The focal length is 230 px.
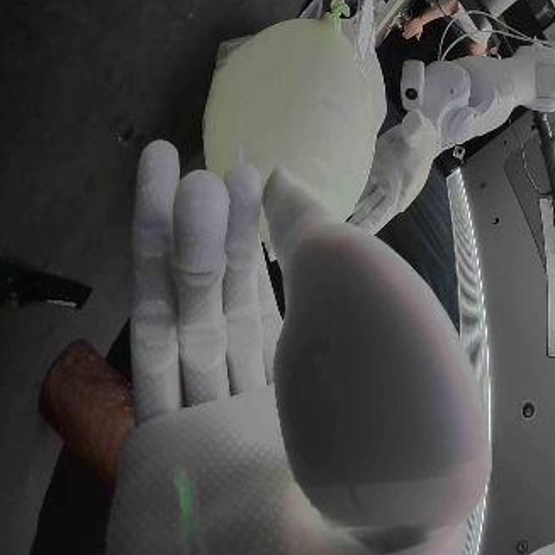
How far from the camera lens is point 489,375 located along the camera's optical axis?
3.279ft

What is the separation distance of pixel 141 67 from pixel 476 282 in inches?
80.09

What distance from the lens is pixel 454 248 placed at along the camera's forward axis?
5.341 ft

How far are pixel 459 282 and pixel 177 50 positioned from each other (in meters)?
2.040

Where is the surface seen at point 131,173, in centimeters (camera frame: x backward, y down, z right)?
(-15.2, -6.3, -11.4)

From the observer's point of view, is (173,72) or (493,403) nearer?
(173,72)

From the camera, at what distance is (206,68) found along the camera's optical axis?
15.1 cm

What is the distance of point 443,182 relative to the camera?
1.974 metres

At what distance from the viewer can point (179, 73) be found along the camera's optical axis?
0.131m

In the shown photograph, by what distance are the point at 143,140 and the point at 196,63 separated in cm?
5.9

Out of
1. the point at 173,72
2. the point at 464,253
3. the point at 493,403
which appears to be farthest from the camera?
the point at 464,253

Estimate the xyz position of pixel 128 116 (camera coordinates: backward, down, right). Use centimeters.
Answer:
(-11.4, -7.9, -9.6)

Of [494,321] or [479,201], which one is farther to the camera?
[479,201]

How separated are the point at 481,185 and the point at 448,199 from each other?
0.372 meters

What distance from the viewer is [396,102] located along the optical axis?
182.9 cm

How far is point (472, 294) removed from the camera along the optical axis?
1326 millimetres

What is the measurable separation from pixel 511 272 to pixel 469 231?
560 mm

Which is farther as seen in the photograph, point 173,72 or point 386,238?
point 386,238

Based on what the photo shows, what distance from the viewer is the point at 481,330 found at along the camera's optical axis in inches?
46.04

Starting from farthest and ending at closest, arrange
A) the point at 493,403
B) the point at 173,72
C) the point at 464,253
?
the point at 464,253 → the point at 493,403 → the point at 173,72

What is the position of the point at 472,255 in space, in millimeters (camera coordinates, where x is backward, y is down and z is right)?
(-1449, -148, 1610)

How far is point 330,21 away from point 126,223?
207 mm

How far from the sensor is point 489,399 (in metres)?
0.937
